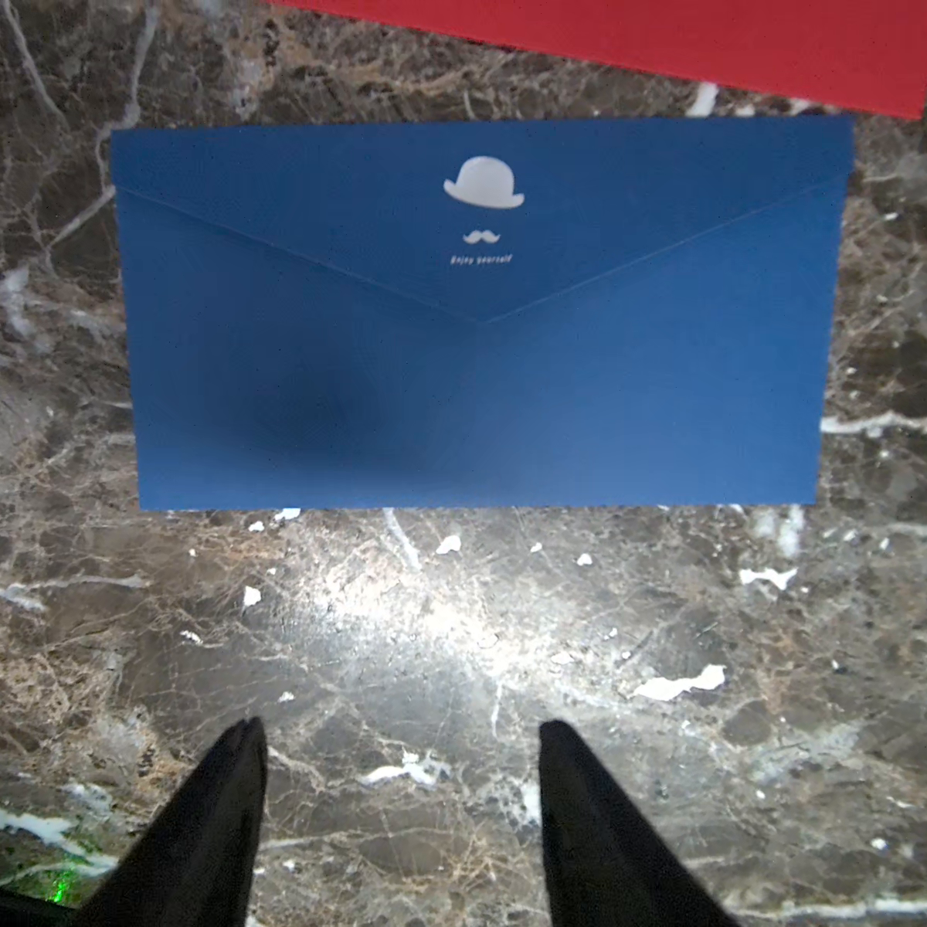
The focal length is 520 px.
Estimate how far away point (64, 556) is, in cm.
17.7
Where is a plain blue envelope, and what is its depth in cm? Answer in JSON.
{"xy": [439, 314], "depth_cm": 16.2}
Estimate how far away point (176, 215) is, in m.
0.16
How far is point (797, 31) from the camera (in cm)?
15.0
